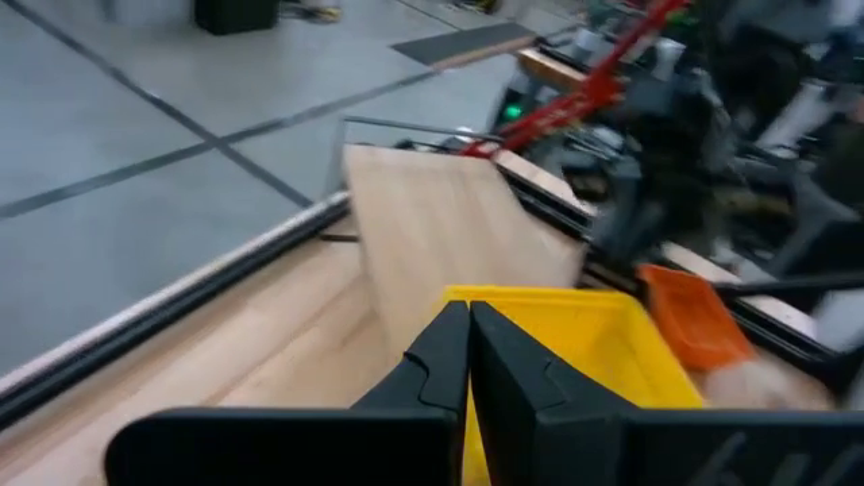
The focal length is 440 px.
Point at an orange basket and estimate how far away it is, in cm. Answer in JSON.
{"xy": [697, 326], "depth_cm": 66.6}
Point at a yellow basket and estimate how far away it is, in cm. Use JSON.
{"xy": [591, 324], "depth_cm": 31.9}
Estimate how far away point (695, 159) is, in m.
0.353
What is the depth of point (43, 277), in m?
1.324
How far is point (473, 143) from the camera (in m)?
0.719
